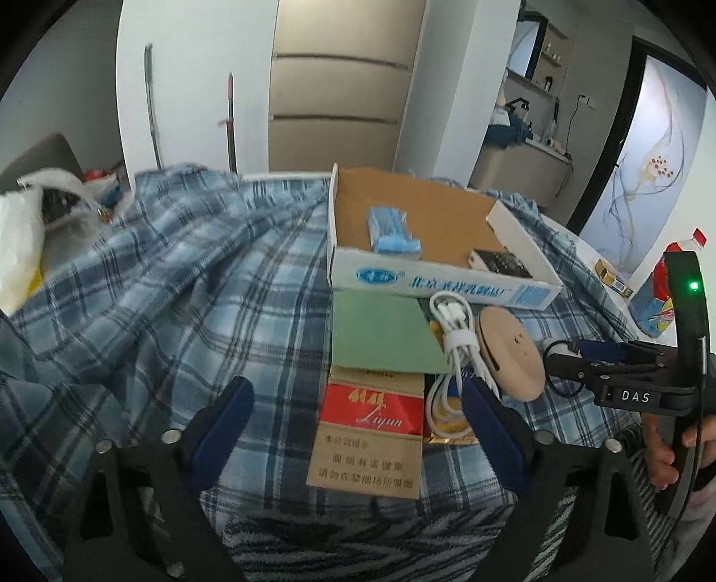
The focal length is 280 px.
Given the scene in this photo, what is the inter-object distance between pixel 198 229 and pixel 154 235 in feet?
0.170

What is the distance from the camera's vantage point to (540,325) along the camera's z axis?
0.796 ft

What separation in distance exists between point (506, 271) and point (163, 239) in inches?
13.76

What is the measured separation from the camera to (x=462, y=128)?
105.6 centimetres

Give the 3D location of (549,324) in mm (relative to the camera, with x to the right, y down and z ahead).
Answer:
(208, 24, 247)

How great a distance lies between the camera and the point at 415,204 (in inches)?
13.96

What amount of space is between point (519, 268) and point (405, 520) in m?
0.263

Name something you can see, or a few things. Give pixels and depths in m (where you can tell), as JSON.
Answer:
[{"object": "white plastic bag", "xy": [18, 251]}, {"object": "cola bottle", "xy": [662, 291]}, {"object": "red cigarette carton", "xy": [372, 425], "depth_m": 0.132}]

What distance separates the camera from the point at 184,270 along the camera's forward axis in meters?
0.189

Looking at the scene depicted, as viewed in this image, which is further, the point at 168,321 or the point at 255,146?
the point at 255,146

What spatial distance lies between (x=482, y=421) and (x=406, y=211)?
0.995ft

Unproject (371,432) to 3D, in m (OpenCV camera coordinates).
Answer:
(0.007, 0.066, 0.130)

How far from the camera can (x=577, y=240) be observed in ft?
1.478

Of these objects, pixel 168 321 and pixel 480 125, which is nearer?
pixel 168 321

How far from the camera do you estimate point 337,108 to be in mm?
842

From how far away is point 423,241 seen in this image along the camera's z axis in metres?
0.299

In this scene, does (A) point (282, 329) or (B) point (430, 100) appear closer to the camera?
(A) point (282, 329)

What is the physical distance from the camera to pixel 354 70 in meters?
0.729
